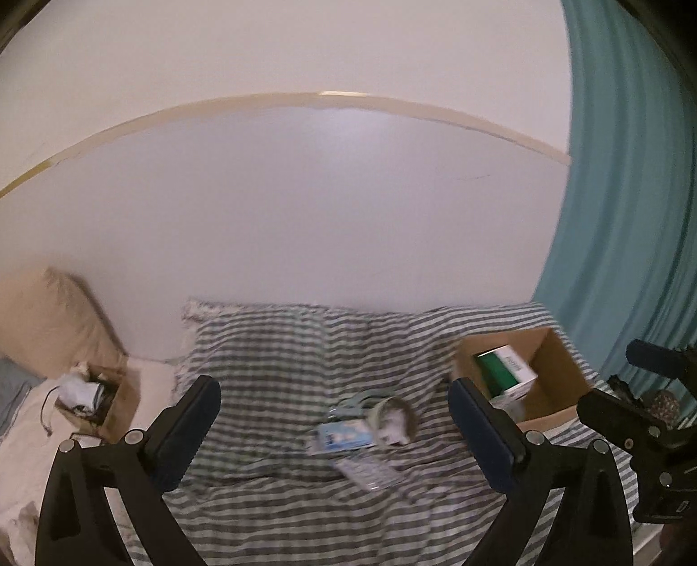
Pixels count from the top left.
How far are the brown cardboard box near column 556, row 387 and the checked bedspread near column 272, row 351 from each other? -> around 52.6 cm
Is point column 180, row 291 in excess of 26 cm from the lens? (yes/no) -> yes
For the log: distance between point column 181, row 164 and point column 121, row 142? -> around 15.2 cm
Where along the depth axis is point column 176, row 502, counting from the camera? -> around 20.2 cm
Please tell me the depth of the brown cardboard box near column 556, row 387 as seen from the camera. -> around 38.1 cm
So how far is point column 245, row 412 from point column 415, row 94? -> around 59.6 cm
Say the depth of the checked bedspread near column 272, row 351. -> around 44.3 cm
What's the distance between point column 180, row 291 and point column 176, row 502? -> around 42.5 cm
